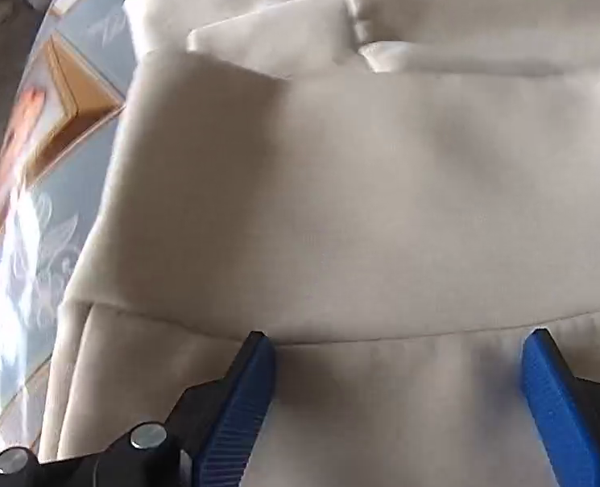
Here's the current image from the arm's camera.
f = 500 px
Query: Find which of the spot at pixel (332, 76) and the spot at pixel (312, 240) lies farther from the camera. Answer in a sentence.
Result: Of the two, the spot at pixel (332, 76) and the spot at pixel (312, 240), the farther is the spot at pixel (332, 76).
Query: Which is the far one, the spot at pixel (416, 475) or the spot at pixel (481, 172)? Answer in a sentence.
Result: Seen from the camera, of the spot at pixel (416, 475) and the spot at pixel (481, 172) the further one is the spot at pixel (481, 172).
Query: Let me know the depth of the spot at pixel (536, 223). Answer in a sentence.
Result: The spot at pixel (536, 223) is at a depth of 0.133m.
